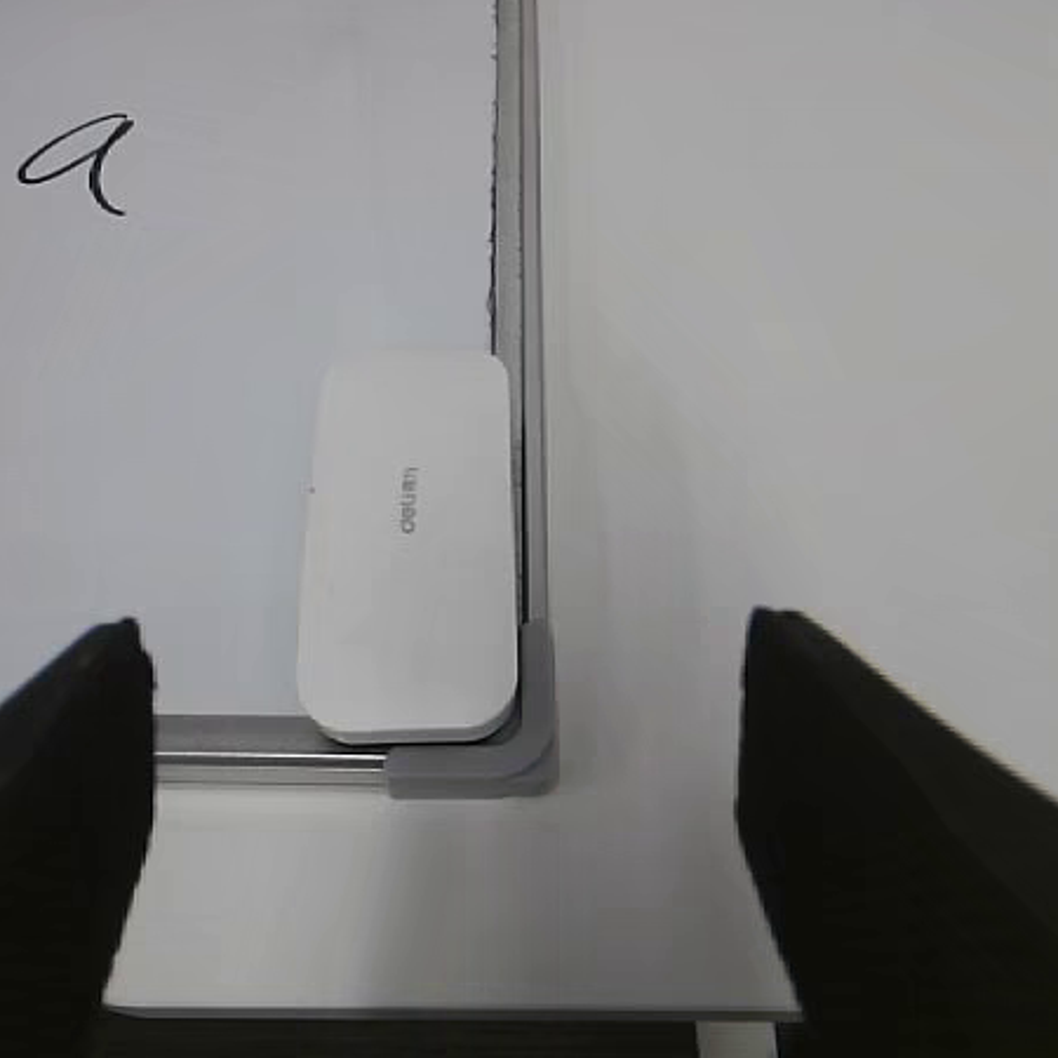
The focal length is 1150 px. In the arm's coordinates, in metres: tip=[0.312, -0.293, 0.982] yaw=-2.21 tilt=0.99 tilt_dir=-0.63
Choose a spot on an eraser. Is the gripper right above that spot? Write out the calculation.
Eraser: pixel (410, 548)
Going straight down, the gripper lands at: (452, 982)
Gap right in the image ≈ -0.010 m
Gap up in the image ≈ 0.115 m
Image right, in the arm's axes = (cos(yaw), sin(yaw)) = (cos(-2.21), sin(-2.21)) = (-0.597, -0.803)
Image up, in the arm's axes = (-sin(yaw), cos(yaw)) = (0.803, -0.597)
Move = gap right × image right + gap up × image up = -0.010 × (-0.597, -0.803) + 0.115 × (0.803, -0.597) = (0.098, -0.061) m
New position = tip + move = (0.312, -0.293) + (0.098, -0.061) = (0.410, -0.354) m
Distance to move = √(0.098² + (-0.061)²) = 0.115 m
Lined up (within 0.02 m)? 0.115 ≥ 0.02, so no
